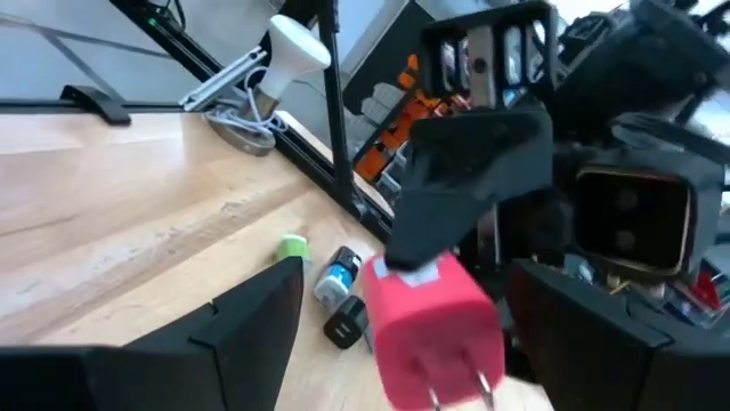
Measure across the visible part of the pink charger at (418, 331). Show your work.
True size ≈ 3.4 cm
Edge pixels: (373, 334), (500, 326)
Size in pixels = √((500 − 373)² + (334 − 326)²) = 127 px
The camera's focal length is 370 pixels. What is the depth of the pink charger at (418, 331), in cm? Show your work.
Distance from the camera = focal length × true size ÷ size in pixels = 370 × 3.4 ÷ 127 = 9.9 cm
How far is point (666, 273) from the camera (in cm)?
15.2
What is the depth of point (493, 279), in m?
0.170
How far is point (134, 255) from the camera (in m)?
0.276
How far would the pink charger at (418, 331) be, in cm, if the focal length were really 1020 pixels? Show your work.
Distance from the camera = focal length × true size ÷ size in pixels = 1020 × 3.4 ÷ 127 = 27.3 cm
